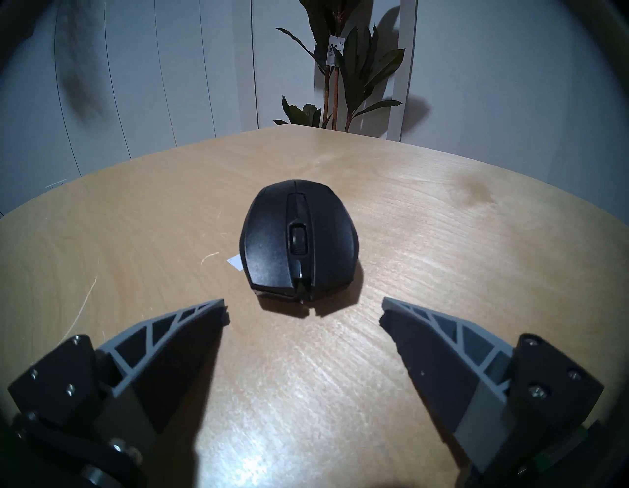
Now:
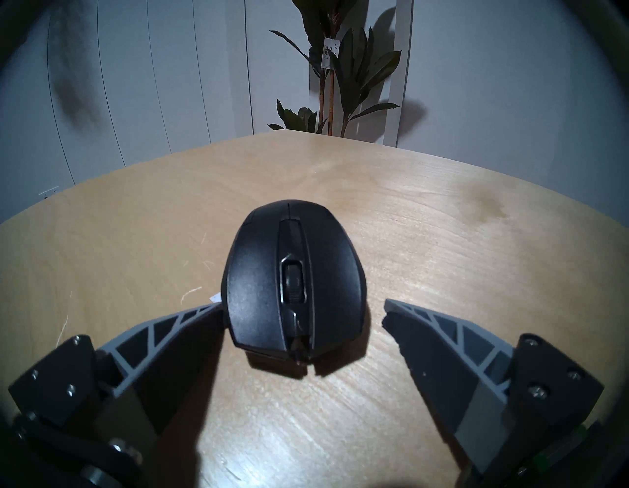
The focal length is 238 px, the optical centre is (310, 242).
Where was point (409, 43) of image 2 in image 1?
[413, 41]
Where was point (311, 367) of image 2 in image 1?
[312, 310]
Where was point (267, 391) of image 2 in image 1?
[275, 327]
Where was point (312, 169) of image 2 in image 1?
[316, 159]
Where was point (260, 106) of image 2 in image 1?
[265, 103]
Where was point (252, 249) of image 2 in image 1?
[265, 215]
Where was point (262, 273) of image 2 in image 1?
[273, 233]
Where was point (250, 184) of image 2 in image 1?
[259, 172]
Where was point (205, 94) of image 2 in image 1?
[210, 90]
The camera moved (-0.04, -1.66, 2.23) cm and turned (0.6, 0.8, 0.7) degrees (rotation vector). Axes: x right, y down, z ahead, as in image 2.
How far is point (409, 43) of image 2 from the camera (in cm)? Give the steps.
Match in image 1: (413, 41)
Lens distortion: too large to triangulate
Depth ~ 102.7 cm
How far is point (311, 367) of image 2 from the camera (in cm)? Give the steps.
Match in image 1: (312, 310)
Lens distortion: small
Without the rotation = (312, 310) rotated by (-0.6, -0.8, -0.7) degrees = (310, 313)
Disparity in y = 313 - 367 = -54 px
Pixels from centre = 313 - 242 = 71 px
Depth = (focal length * move down - pixels from centre * move ahead) / disparity = (238 * (-1.66) - 71 * 2.23) / (-54) = (-395.08 - 158.33) / (-54) = -553.41 / (-54) = 10.2 cm
